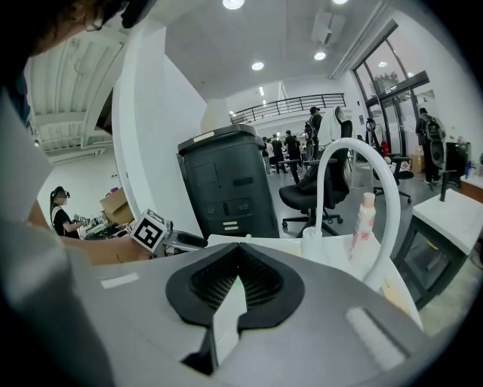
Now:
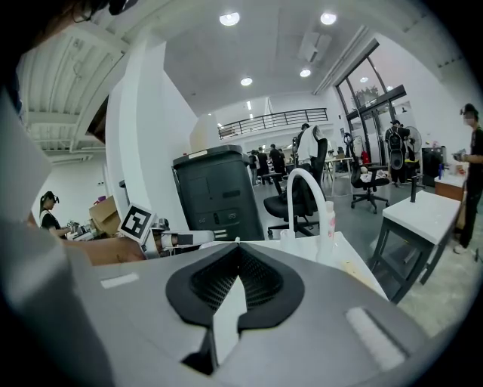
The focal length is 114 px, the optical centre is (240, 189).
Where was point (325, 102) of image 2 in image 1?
[342, 87]
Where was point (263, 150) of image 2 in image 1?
[277, 138]
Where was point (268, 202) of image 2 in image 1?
[284, 192]
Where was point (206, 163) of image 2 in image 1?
[214, 147]
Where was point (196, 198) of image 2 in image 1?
[204, 186]
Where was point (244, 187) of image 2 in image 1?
[257, 174]
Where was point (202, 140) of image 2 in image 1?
[210, 124]
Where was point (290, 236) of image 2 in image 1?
[316, 237]
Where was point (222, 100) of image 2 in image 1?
[232, 86]
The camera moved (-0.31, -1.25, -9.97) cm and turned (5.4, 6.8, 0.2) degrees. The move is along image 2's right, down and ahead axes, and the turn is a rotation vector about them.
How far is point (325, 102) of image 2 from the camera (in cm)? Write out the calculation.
Match in image 1: (342, 87)
Lens distortion: too large to triangulate
Depth by eye ≈ 424.3 cm
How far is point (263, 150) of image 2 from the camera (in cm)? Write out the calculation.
Match in image 1: (277, 138)
Lens distortion: small
Without the rotation = (277, 138) rotated by (-5.4, -6.8, -0.2) degrees = (261, 152)
Disparity in x = 261 − 263 = -2 px, too small to triangulate
Depth by eye ≈ 549.0 cm
